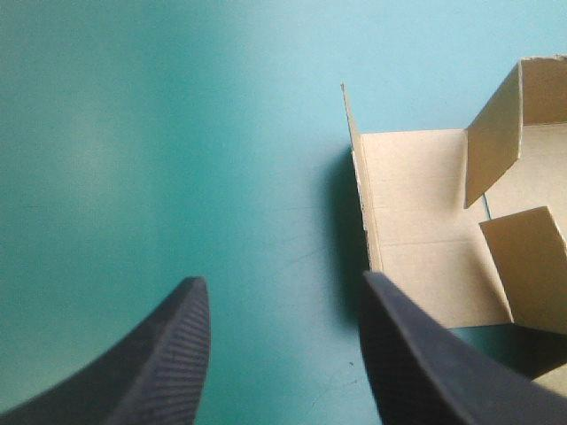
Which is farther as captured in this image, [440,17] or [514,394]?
[440,17]

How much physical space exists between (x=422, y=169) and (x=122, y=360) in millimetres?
365

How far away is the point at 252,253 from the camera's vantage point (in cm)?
37.6

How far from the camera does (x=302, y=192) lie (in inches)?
15.61

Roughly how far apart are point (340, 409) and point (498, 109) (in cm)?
25.9

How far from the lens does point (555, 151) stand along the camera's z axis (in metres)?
0.405

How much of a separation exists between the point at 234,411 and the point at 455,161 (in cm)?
28.5

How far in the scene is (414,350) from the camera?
0.259ft

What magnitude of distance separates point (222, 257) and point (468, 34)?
1.119 feet

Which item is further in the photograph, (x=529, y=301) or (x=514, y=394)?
(x=529, y=301)

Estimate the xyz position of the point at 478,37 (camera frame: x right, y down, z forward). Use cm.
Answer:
(20.7, -16.0, 46.0)

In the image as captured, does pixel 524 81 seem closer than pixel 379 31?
Yes

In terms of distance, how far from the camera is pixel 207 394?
33.6 centimetres

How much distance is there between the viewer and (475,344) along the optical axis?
0.349m

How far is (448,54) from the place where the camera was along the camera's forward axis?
0.452 m

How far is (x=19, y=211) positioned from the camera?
1.271 ft

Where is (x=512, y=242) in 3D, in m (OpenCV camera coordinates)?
(0.169, 0.037, 0.321)

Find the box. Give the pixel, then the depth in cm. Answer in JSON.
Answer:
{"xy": [424, 222], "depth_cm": 38.4}
